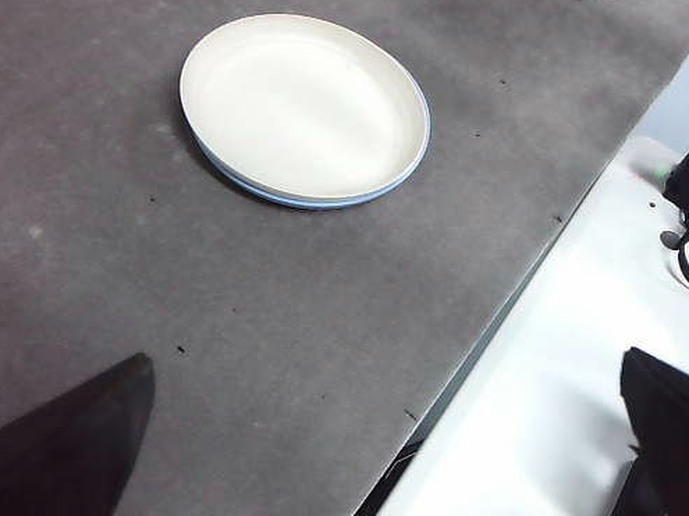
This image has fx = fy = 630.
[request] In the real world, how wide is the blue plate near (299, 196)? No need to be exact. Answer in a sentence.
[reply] To fit around the blue plate near (299, 196), the fingers should spread 20 cm.
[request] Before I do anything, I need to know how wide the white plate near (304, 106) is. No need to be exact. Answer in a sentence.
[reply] The white plate near (304, 106) has a width of 20 cm.
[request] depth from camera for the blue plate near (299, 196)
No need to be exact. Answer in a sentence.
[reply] The scene depth at the blue plate near (299, 196) is 48 cm.
